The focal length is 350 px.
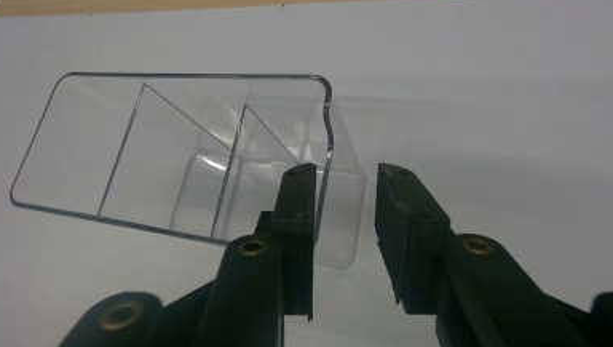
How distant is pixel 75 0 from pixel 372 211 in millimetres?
390

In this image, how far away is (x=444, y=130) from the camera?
0.20m

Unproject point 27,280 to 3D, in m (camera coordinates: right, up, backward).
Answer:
(-0.207, -0.079, -0.261)

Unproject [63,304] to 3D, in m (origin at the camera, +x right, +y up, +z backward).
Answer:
(-0.170, -0.092, -0.246)

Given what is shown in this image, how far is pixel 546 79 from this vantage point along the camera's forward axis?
193 mm

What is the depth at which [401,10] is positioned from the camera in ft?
0.77

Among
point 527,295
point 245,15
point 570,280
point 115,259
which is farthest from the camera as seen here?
point 245,15

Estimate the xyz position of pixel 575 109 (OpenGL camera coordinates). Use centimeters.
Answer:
(14.7, 3.5, -18.4)

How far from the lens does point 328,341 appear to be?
18.8 cm

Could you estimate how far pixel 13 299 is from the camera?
0.26 meters

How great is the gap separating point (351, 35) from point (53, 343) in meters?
0.29

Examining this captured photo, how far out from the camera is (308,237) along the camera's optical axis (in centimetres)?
7.7

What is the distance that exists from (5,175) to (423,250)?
365 mm

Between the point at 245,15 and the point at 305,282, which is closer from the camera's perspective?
the point at 305,282

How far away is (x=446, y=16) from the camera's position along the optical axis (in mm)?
224

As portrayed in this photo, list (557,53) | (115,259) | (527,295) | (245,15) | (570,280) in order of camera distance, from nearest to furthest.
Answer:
(527,295) < (570,280) < (557,53) < (115,259) < (245,15)

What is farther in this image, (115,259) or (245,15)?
(245,15)

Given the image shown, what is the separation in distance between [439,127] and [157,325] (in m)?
0.19

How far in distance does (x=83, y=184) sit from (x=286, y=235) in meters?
0.26

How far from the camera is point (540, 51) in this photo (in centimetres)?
19.9

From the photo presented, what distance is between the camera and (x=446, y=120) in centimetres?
20.4

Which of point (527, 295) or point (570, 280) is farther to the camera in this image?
point (570, 280)

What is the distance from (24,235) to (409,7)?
1.102ft
